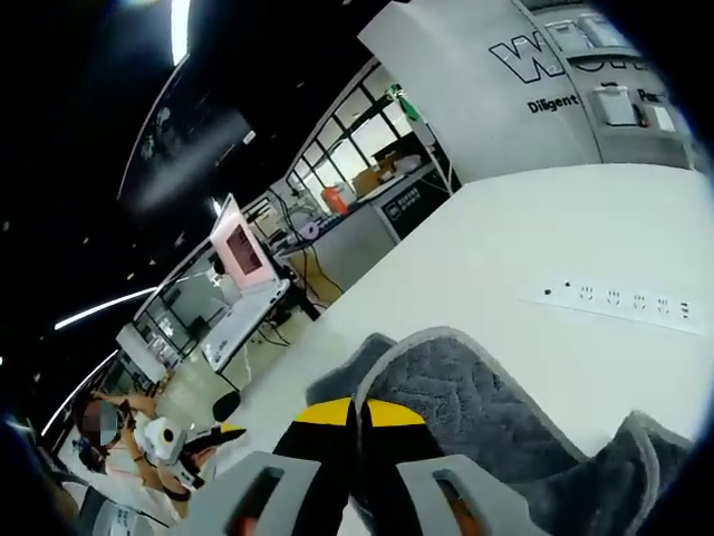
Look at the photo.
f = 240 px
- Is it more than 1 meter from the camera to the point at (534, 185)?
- No.
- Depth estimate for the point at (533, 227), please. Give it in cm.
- 33.3 centimeters.
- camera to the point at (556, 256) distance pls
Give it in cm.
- 25.1 centimeters.
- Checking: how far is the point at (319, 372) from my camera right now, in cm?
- 37.9 centimeters.
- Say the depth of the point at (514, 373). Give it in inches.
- 7.2 inches.
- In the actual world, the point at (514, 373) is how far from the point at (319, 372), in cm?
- 30.2 centimeters.
